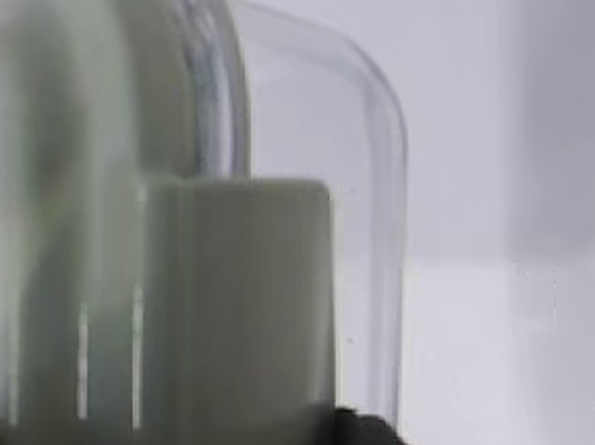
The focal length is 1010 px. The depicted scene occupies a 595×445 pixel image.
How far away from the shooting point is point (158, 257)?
0.320 feet

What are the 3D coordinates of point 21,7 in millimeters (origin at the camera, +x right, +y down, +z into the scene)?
(-30, -24, 111)

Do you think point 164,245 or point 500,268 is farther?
point 500,268

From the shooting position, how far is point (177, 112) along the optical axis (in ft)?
0.34

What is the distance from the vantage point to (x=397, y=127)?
0.27m

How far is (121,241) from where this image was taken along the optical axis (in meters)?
0.10

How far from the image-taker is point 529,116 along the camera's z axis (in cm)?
24.9

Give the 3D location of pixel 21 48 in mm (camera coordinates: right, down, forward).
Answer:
(-30, -19, 108)

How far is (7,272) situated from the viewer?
10.6 cm

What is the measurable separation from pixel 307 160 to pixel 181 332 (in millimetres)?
197

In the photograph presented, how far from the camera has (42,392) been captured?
0.10m

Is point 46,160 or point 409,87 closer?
point 46,160

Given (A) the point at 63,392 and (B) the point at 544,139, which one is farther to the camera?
(B) the point at 544,139

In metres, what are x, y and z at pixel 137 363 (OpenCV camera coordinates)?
(-0.015, 0.014, 0.098)

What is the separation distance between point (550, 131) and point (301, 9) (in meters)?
0.08

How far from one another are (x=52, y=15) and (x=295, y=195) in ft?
0.11

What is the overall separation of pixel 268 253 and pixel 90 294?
0.02m

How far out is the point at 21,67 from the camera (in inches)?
4.24

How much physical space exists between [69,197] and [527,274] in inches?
6.56

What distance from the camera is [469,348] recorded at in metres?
0.26
